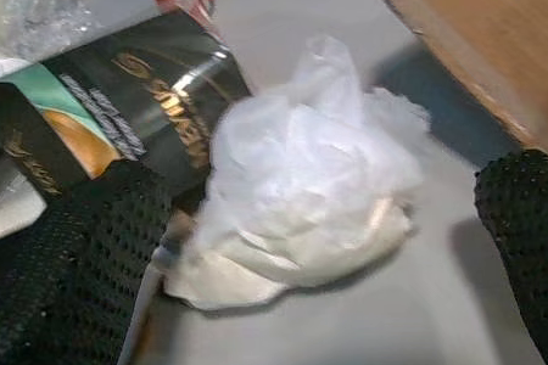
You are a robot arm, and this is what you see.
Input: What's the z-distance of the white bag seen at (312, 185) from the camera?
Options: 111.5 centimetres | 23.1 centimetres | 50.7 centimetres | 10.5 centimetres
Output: 10.5 centimetres
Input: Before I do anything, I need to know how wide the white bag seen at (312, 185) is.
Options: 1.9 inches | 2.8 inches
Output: 1.9 inches
